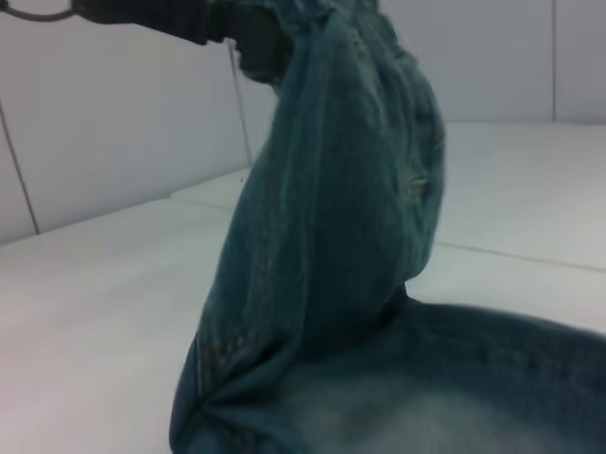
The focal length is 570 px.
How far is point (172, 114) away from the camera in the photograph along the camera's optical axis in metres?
0.89

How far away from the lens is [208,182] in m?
0.96

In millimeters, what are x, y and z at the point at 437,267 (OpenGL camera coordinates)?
(111, -34, -496)

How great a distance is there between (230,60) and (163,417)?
0.71 metres

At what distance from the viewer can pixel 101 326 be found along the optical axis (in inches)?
18.88

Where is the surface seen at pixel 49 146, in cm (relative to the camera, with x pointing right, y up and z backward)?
(-35.5, 11.3, -79.2)

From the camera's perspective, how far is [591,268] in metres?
0.45

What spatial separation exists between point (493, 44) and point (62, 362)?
93.2cm

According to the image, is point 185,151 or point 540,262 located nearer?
point 540,262

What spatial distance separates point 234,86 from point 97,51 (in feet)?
0.74

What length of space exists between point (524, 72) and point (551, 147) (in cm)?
23.8

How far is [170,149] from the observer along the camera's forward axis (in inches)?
35.67

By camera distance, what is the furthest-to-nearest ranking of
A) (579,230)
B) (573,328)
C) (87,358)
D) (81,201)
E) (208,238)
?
(81,201), (208,238), (579,230), (87,358), (573,328)

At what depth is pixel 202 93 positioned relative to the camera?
0.92 m

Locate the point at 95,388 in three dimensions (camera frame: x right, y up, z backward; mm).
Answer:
(-143, -107, -386)

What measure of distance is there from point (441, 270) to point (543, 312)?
105 millimetres

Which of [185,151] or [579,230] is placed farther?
[185,151]

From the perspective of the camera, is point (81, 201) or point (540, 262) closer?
point (540, 262)

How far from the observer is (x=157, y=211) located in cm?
83.6

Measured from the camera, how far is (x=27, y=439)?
34.1 cm

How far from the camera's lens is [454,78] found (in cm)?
113.5

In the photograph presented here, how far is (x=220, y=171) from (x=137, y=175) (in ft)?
0.48

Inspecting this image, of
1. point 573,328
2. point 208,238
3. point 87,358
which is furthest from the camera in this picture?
point 208,238
